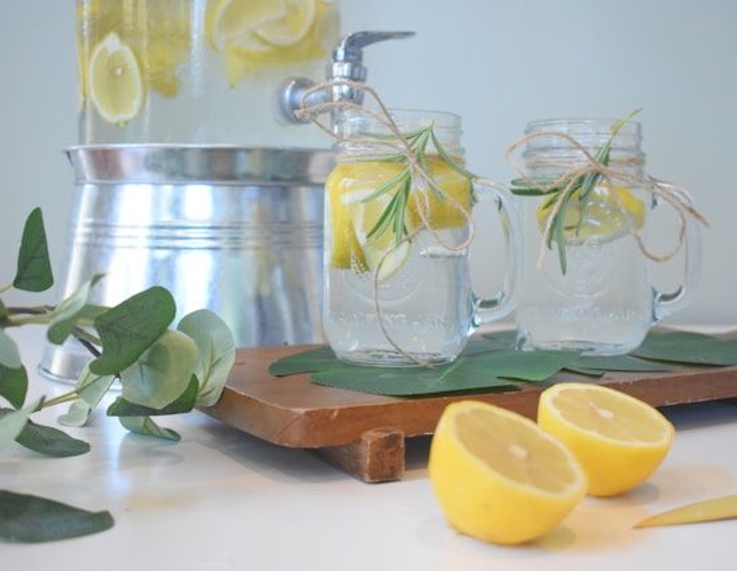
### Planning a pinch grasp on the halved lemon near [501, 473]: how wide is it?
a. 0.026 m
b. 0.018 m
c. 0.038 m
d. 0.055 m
d

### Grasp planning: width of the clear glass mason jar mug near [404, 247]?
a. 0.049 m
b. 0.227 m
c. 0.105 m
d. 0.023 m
c

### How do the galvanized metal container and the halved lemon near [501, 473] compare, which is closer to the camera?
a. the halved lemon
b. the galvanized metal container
a

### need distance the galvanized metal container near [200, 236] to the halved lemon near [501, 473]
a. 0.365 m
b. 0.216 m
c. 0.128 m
a

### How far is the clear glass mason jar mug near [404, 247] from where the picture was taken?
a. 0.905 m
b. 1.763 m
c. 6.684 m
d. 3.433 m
a

